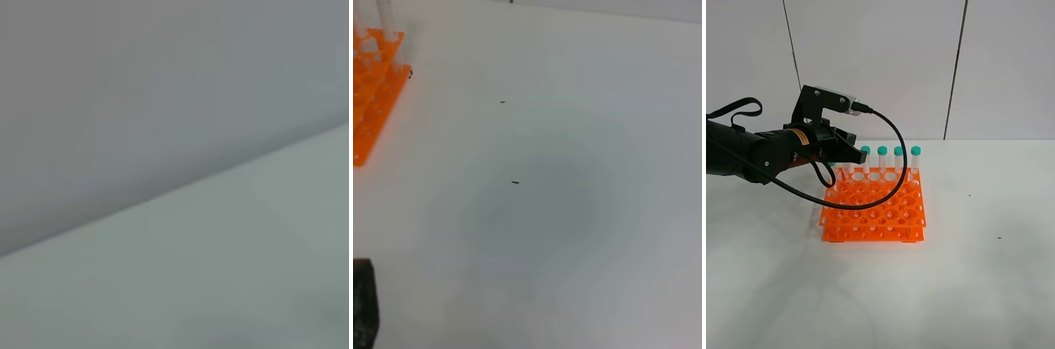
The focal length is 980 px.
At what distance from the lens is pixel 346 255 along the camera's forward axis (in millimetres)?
344

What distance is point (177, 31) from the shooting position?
1.175 feet

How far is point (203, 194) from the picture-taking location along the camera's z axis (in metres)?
0.378

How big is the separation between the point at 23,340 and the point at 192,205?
0.083m

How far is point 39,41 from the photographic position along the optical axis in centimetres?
33.9

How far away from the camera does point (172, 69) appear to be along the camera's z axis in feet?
1.200

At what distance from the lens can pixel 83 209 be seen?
384mm

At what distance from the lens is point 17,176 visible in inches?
14.31

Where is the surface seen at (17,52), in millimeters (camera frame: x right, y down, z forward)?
(-50, -39, 338)

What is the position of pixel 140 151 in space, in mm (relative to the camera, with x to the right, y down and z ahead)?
(-13, -8, 380)

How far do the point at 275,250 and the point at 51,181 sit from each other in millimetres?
86

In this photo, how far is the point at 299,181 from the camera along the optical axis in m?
0.378

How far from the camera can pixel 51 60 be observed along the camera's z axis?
34.4 centimetres

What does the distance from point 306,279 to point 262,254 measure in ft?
0.068

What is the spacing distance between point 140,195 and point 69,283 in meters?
0.058

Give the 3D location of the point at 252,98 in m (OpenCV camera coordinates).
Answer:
(0.030, -0.030, 0.389)

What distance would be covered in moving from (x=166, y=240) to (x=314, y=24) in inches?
4.01

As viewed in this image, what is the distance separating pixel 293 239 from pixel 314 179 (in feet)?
0.114
